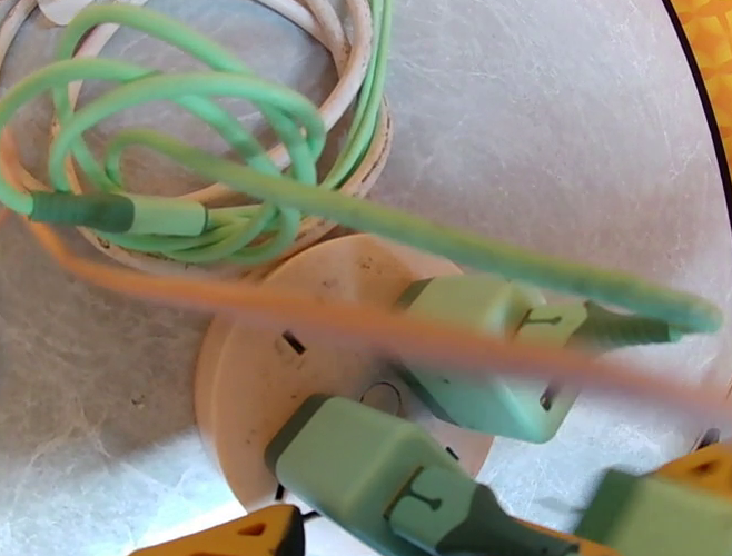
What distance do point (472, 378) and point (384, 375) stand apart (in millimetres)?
29

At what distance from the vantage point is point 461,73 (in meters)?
0.192

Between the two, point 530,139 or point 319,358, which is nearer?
point 319,358

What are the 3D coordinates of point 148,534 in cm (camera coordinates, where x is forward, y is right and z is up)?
(12.2, -7.1, -8.3)

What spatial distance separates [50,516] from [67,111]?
12.5 cm

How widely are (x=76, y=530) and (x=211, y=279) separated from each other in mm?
97

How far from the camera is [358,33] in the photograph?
0.152 metres

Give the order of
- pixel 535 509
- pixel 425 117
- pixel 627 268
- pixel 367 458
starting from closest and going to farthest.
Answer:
pixel 367 458 < pixel 425 117 < pixel 535 509 < pixel 627 268

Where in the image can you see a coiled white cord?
[345,26]

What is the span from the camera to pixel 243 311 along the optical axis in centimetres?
11.3

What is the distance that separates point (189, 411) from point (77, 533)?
0.061 meters

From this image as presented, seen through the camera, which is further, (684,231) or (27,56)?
(684,231)

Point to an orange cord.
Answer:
[362, 328]

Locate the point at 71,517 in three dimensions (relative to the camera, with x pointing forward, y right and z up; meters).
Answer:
(0.110, -0.094, -0.076)

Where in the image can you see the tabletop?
(540, 92)

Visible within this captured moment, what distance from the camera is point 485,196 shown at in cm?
19.4

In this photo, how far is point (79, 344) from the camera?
117 millimetres

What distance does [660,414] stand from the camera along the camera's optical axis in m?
0.282

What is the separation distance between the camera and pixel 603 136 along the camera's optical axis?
0.817 ft

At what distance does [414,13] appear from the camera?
7.12 inches
